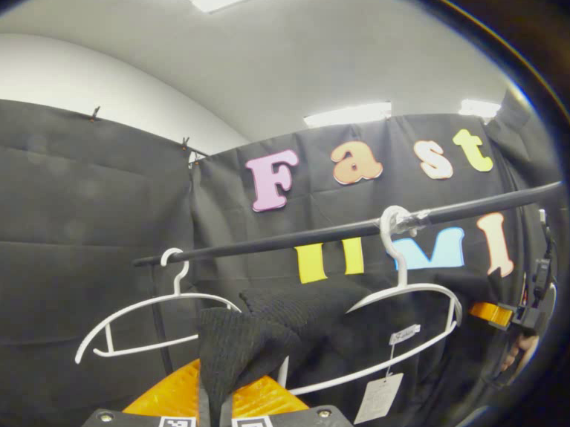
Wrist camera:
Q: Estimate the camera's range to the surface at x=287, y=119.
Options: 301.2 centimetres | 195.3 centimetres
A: 301.2 centimetres
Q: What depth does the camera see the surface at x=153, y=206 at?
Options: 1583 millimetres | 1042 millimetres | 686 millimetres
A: 1042 millimetres
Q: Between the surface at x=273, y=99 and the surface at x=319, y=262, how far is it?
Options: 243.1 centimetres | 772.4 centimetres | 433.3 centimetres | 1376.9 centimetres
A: 243.1 centimetres
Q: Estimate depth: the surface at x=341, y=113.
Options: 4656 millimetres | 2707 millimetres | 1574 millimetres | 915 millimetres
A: 2707 millimetres
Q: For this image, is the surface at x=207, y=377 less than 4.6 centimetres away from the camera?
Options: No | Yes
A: No
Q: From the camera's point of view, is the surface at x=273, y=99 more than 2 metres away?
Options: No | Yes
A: Yes
